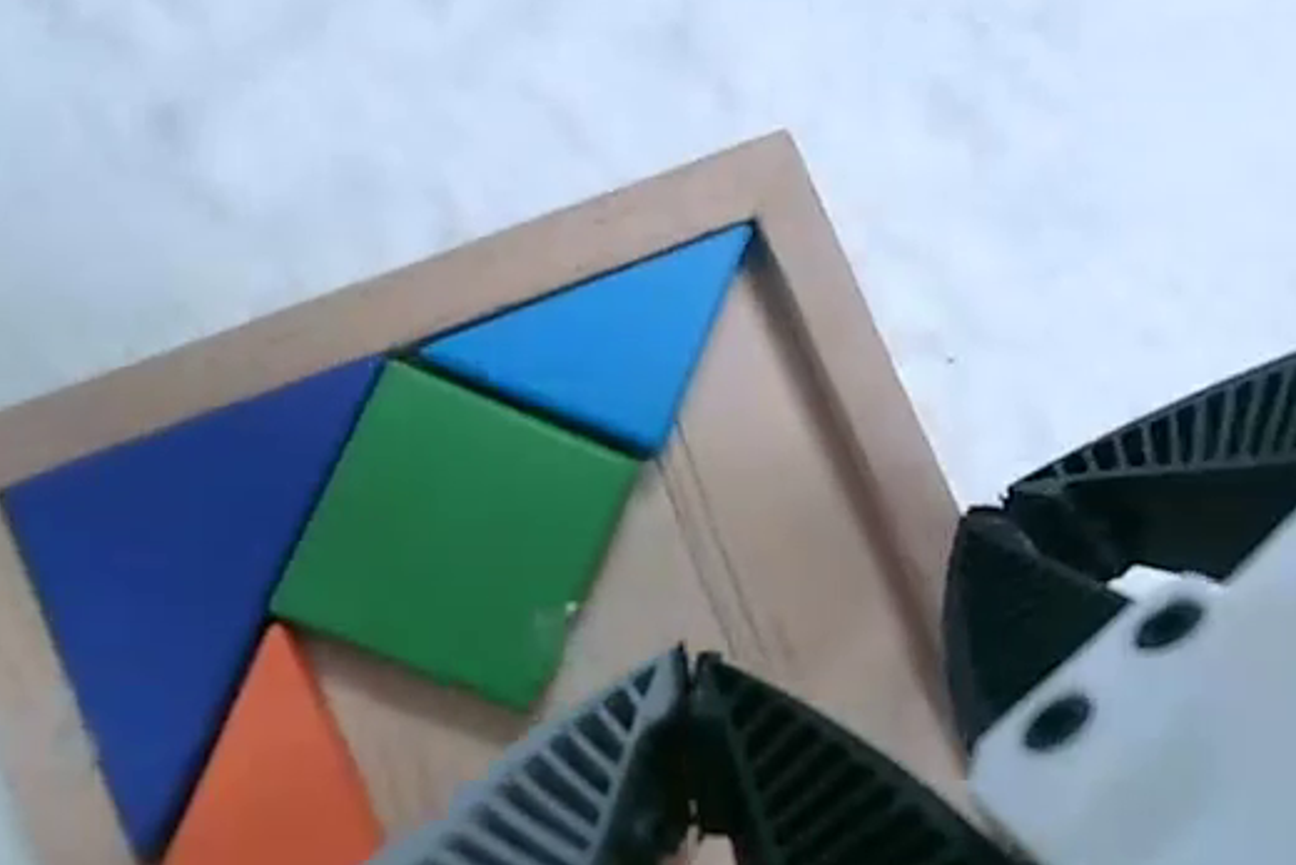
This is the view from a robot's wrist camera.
Prompt: Tell me whether the dark blue triangle near column 158, row 562 is left or right of the green square in the image.
Response: left

Prompt: Pretend the robot grabs the square wooden tray near column 843, row 335 and brings it to the green square. Does the gripper carry it left or right in the frame?
Response: left

Prompt: Camera directions only: what left/right, up/down and forward/back move takes the green square near column 457, row 527 to the light blue triangle near column 606, row 335? In centimeters, please. No need to be exact. Count left and down and forward as positive.
Response: [-2, -3, 1]

Prompt: For the dark blue triangle near column 158, row 562 to reach the light blue triangle near column 606, row 335, which vertical direction in the image does it need to move?
Response: up

Prompt: Is the green square less than 6 cm wide from edge to edge? Reply YES or NO.
Response: YES

Prompt: If the square wooden tray near column 843, row 335 were slid to the green square, which way would it move in the image, down or up?
Response: down

